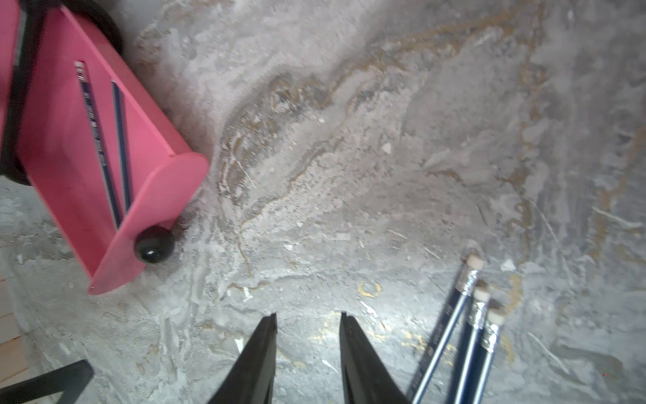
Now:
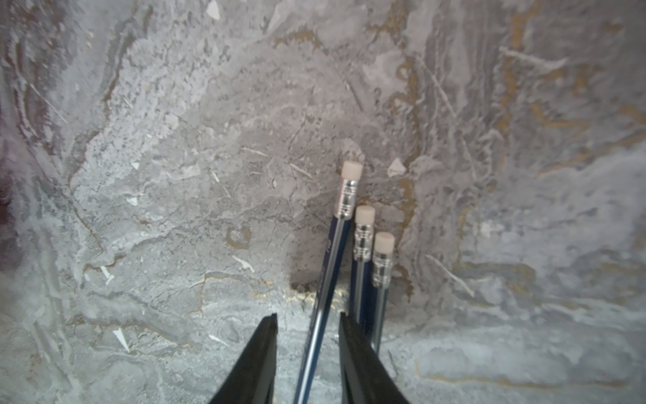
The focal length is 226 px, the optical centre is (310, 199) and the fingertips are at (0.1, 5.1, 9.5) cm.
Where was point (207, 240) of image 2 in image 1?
[342, 286]
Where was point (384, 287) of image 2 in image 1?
[491, 351]
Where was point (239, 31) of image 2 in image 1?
[402, 162]
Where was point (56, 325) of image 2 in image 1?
[184, 324]
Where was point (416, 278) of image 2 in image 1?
[517, 349]
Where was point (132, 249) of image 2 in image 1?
[276, 280]
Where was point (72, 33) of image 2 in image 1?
[280, 140]
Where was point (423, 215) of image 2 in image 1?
[527, 302]
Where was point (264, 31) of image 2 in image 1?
[421, 166]
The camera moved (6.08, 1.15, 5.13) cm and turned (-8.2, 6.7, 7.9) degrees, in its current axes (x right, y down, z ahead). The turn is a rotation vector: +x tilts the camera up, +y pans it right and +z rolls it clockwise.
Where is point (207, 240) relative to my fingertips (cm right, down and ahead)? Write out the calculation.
Same point in image 1: (342, 286)
Lens distortion: small
Corrected for the turn = (342, 286) rotated by (8.2, -6.7, -7.9) degrees = (323, 247)
Disparity in x = 323 − 207 = 116 px
Pixels from centre = 323 − 310 = 13 px
Depth = (focal length × move right − pixels from centre × move ahead) / disparity = (226 × 6.08 − 13 × 5.13) / 116 = (1374.08 − 66.69) / 116 = 1307.39 / 116 = 11.3 cm
Right of the camera = (x − centre x) × depth / focal length = (207 − 310) × 11.3 / 226 = -5.2 cm
Down from the camera = (y − centre y) × depth / focal length = (240 − 199) × 11.3 / 226 = 2.1 cm
From the fingertips = (right, down, depth) − fingertips = (-5.2, 2.1, 11.3) − (0.1, 5.1, 9.5) = (-5.3, -3.0, 1.8) cm
Between the fingers? no
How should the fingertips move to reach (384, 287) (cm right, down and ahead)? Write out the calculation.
Same point in image 1: (491, 351)
Lens distortion: small
Corrected for the turn = (491, 351) rotated by (8.2, -6.7, -7.9) degrees = (455, 278)
Disparity in x = 455 − 384 = 71 px
Pixels from centre = 455 − 310 = 145 px
Depth = (focal length × move right − pixels from centre × move ahead) / disparity = (226 × 6.08 − 145 × 5.13) / 71 = (1374.08 − 743.85) / 71 = 630.23 / 71 = 8.9 cm
Right of the camera ≈ 2.9 cm
Down from the camera ≈ 3.2 cm
From the fingertips = (right, down, depth) − fingertips = (2.9, 3.2, 8.9) − (0.1, 5.1, 9.5) = (2.8, -1.9, -0.6) cm
Between the fingers? no
